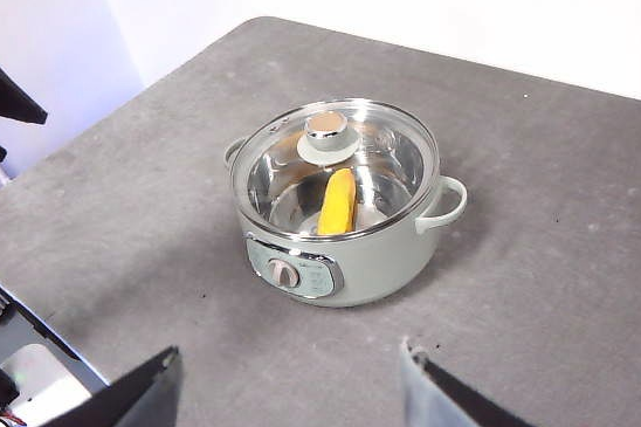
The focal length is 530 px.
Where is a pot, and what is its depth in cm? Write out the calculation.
Position in the image: (377, 273)
Edges: (247, 257), (436, 144)
Size in the image = sqrt((436 - 247)**2 + (257 - 144)**2) = 220 px
True size ~ 24.8 cm
Depth = focal length * true size / size in the image = 530 * 24.8 / 220 = 59.7 cm
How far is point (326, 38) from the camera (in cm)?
103.4
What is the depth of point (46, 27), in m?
1.404
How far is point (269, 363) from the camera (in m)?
0.599
